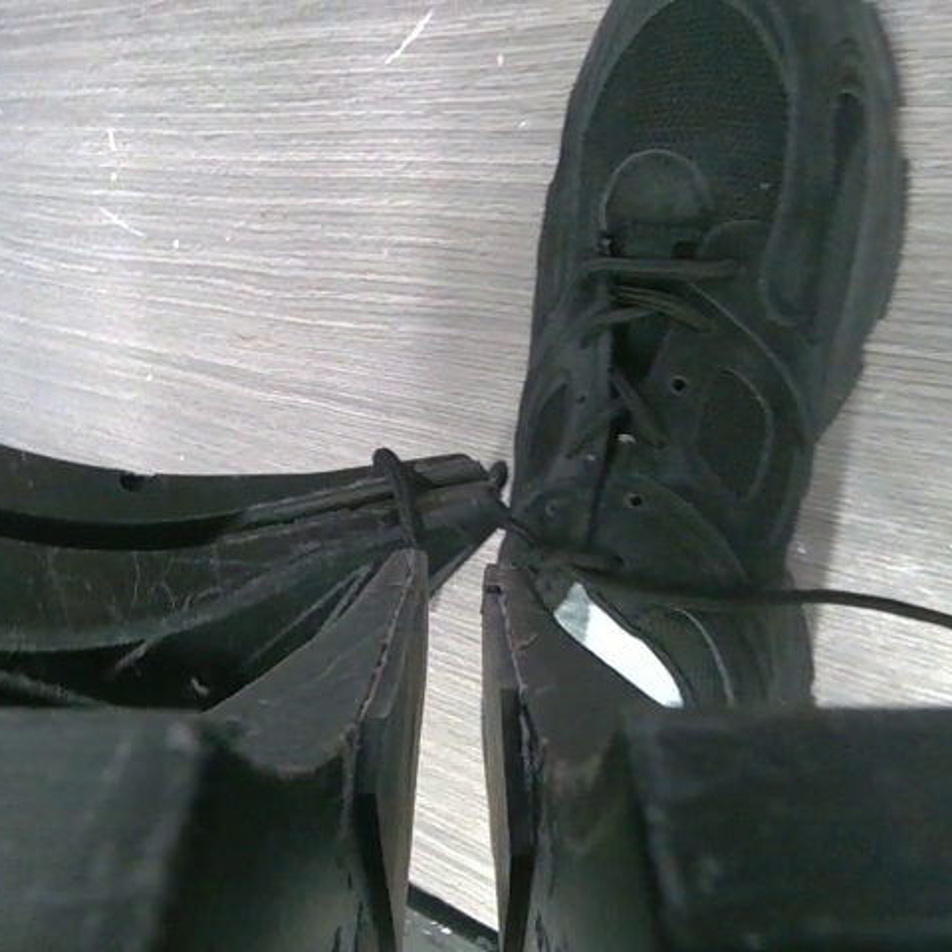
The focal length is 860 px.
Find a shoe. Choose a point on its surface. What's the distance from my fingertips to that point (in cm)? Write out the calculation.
Where the fingertips would meet: pixel (450, 576), depth ≈ 14.9 cm
Shoe: pixel (728, 183), depth ≈ 20.7 cm
Forward = object depth - fingertip depth = 20.7 - 14.9 = 5.8 cm
Right of the fingertips ≈ 6.6 cm
Down from the fingertips ≈ -8.8 cm
Distance = √(forward² + right² + down²) = √(5.8² + 6.6² + (-8.8)²) = 12.4 cm
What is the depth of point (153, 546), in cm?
17.8
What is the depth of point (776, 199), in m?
0.204
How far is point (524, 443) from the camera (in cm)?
25.1
